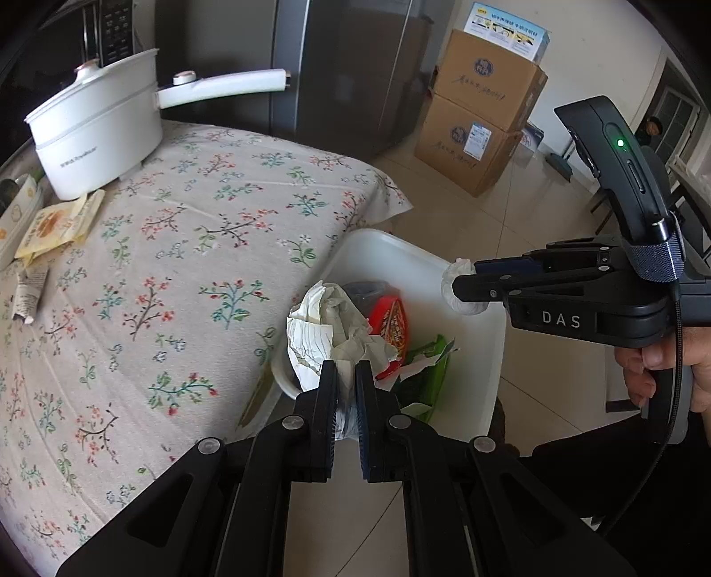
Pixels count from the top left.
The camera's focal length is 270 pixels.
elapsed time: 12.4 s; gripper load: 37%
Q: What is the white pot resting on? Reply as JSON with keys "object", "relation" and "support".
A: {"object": "white pot", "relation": "on", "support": "table"}
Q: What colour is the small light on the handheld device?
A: The small light is green.
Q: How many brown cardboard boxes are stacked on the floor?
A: Two boxes
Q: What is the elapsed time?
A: 12.4 s
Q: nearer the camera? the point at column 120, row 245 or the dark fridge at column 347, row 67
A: point at column 120, row 245
